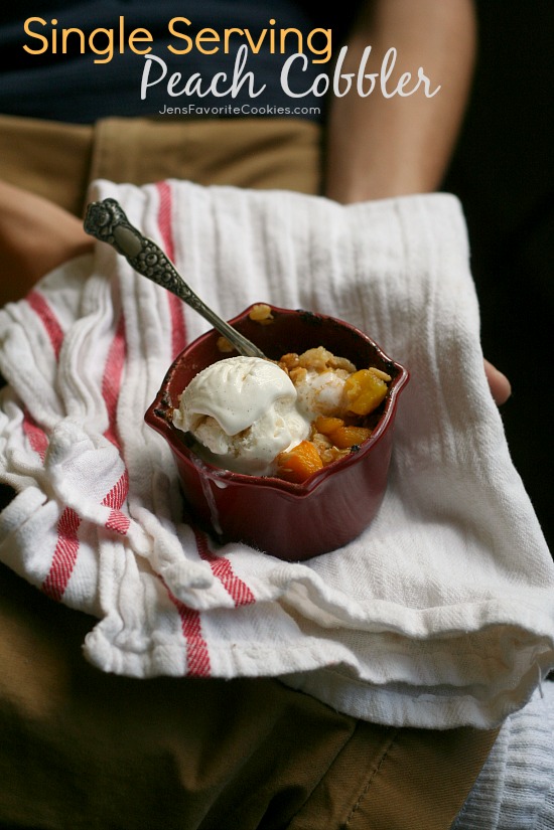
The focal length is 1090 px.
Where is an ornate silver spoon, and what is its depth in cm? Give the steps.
Location: (154, 266)
Edges: (88, 205), (263, 356)
Apparent size = √((263 - 88)² + (356 - 205)²) = 231 px
Actual size ≈ 10.0 cm
Distance = focal length × actual size / apparent size = 1090 × 10.0 / 231 = 47.2 cm
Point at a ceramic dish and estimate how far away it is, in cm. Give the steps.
Location: (276, 497)
Edges: (280, 308), (286, 559)
Apparent size = √((286 - 280)² + (559 - 308)²) = 251 px
Actual size ≈ 10.4 cm
Distance = focal length × actual size / apparent size = 1090 × 10.4 / 251 = 45.2 cm
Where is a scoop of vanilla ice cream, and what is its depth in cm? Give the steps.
Location: (242, 415)
Edges: (181, 394), (307, 435)
Apparent size = √((307 - 181)² + (435 - 394)²) = 133 px
Actual size ≈ 5.3 cm
Distance = focal length × actual size / apparent size = 1090 × 5.3 / 133 = 43.4 cm
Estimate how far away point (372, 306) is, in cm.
50.6
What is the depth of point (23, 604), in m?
0.452
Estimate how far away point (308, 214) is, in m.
0.536
